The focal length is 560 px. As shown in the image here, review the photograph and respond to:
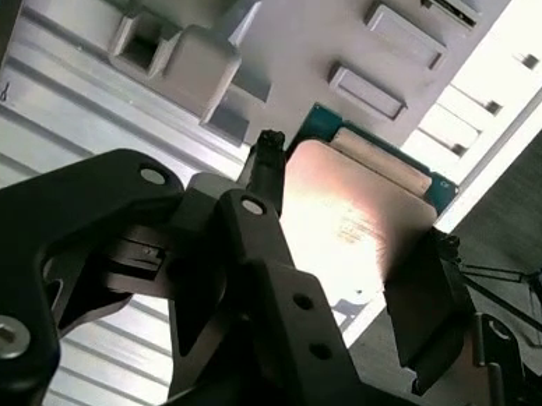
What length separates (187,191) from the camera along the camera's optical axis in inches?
4.58

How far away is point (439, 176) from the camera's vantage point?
0.462 feet

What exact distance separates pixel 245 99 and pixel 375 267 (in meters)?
0.283

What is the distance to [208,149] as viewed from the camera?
0.444 metres

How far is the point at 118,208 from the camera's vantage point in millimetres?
95

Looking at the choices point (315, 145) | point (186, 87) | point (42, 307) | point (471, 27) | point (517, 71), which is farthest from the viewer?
point (517, 71)

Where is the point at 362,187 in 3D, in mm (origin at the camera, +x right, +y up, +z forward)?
(23, 4, 141)

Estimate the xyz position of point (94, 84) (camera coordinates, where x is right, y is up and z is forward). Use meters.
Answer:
(-0.130, 0.087, 0.427)

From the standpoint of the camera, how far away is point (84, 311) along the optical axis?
0.100 m

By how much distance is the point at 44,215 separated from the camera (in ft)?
0.281

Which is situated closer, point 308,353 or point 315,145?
point 308,353

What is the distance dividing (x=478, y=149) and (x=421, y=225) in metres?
0.308

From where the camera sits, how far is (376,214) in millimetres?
144

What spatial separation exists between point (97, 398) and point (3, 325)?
57.8 cm

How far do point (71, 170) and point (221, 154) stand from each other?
34.8cm

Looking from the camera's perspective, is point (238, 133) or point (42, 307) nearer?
point (42, 307)

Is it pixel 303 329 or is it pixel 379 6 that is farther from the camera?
pixel 379 6

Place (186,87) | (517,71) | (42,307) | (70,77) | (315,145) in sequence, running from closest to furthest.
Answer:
(42,307), (315,145), (186,87), (517,71), (70,77)

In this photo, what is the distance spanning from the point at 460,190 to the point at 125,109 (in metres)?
0.271

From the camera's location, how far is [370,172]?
0.456 ft

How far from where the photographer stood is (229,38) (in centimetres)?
28.3

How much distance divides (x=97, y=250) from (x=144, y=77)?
11.47 inches

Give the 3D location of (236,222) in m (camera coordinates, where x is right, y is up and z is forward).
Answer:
(-0.006, -0.004, 0.102)
